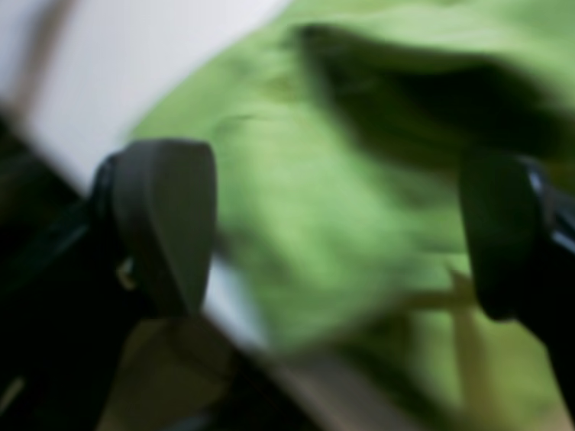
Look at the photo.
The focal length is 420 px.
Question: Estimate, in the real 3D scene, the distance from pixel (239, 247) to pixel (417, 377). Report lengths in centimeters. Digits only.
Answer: 8.2

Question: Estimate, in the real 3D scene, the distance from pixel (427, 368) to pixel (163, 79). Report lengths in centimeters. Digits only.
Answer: 19.2

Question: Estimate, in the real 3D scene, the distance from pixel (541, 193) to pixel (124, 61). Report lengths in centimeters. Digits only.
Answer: 23.2

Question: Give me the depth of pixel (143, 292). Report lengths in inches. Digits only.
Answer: 3.3

